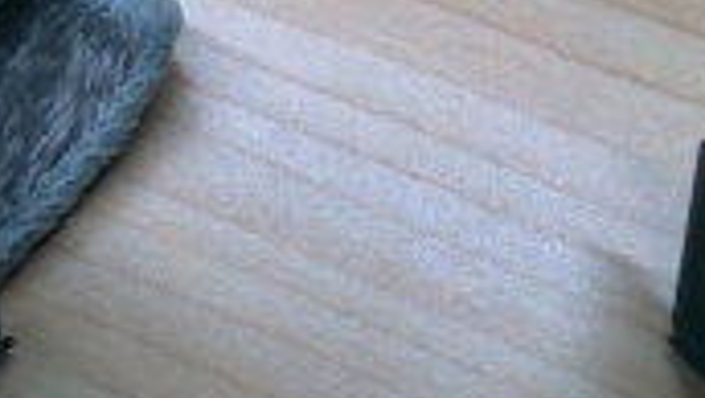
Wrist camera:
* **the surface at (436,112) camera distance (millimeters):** 123
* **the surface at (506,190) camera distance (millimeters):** 119
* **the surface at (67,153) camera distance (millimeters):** 98
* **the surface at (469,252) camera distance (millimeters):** 115
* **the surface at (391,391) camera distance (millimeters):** 107
